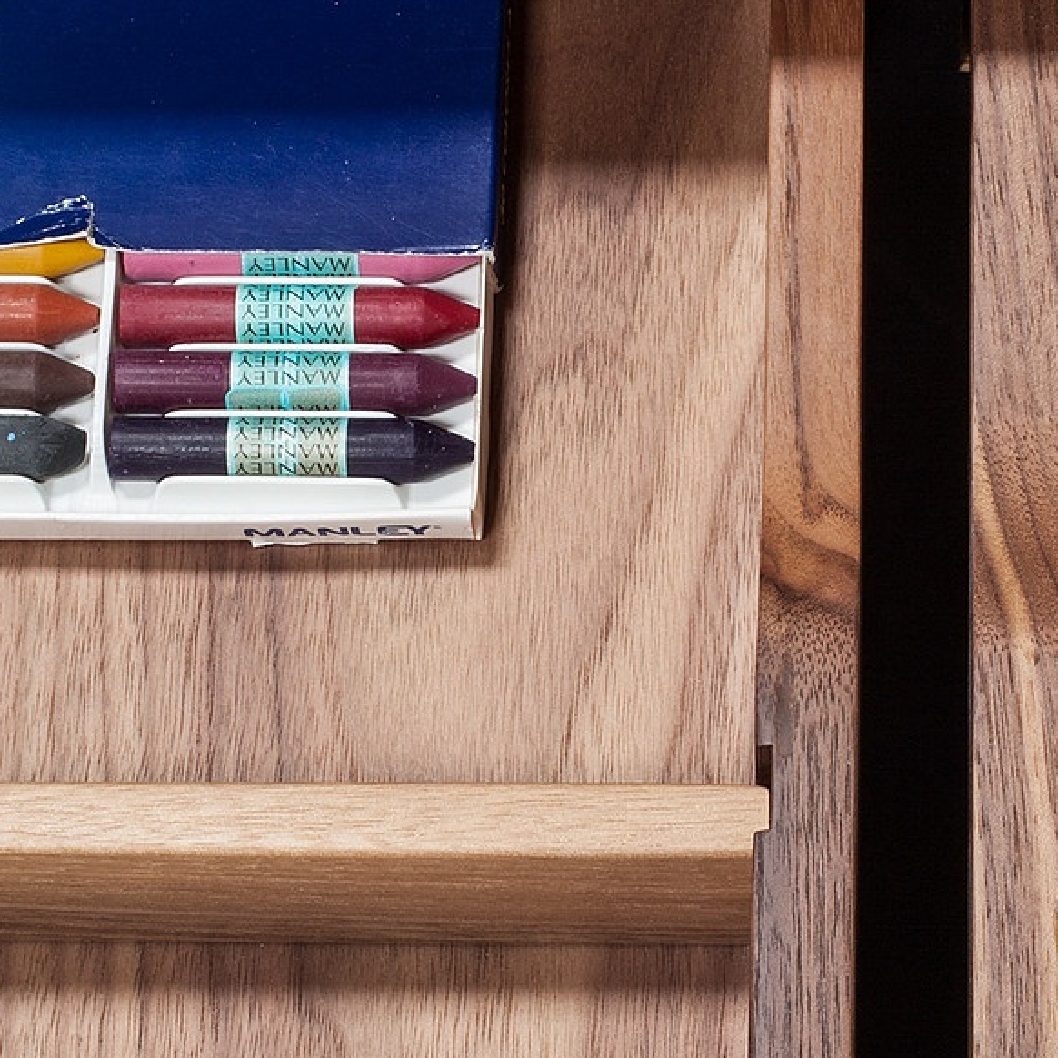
### How far apart, point to point, are the red crayon at pixel (x=286, y=382) and the crayon box at pixel (x=84, y=191)?
~1.9 in

### What is the depth value of the crayon box at pixel (x=84, y=191)?
~23.7 in

### please estimate depth for the wax crayon at pixel (x=282, y=446)
~23.3 in

### How far is the point at (x=644, y=322) from where the picture was taken?
~24.2 in

### Let me know the depth of the red crayon at pixel (x=286, y=382).
~23.3 in

### How much distance separates the camera from the point at (x=120, y=495)?
~23.5 in

### How much distance separates the camera from the point at (x=442, y=733)?
~23.4 in

